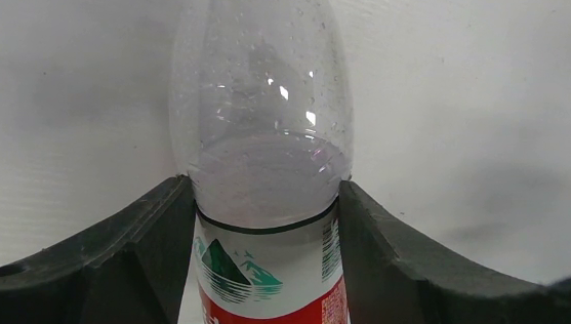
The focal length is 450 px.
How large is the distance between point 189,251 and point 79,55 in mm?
94

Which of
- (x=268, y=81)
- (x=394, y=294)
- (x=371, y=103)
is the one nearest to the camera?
(x=394, y=294)

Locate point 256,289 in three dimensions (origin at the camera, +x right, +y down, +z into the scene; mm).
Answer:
(-9, 40, 143)

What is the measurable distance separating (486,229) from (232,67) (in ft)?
1.059

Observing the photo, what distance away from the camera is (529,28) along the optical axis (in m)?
0.282

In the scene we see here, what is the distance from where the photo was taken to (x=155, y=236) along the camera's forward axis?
0.103 metres

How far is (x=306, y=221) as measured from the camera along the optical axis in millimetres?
133

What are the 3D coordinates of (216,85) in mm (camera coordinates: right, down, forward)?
(-20, -22, 125)

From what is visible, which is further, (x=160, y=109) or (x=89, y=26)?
(x=160, y=109)

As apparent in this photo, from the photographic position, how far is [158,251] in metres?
0.104

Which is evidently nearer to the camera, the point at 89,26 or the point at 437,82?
the point at 89,26

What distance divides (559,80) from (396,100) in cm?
15.1

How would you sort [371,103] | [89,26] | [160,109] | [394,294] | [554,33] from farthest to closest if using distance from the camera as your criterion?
[554,33] > [371,103] > [160,109] > [89,26] > [394,294]

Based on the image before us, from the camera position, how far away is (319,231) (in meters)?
0.138

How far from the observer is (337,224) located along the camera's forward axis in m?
0.139

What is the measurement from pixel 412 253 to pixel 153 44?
14.3 centimetres

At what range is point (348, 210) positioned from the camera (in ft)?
0.394

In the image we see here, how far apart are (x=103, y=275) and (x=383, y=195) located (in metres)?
0.242

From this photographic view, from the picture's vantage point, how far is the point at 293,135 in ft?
0.421

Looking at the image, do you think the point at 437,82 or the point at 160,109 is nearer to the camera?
the point at 160,109

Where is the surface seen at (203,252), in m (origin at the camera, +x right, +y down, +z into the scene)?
(-0.027, 0.030, 0.147)

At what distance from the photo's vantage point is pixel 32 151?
18.2 cm

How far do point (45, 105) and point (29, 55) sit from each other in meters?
0.021
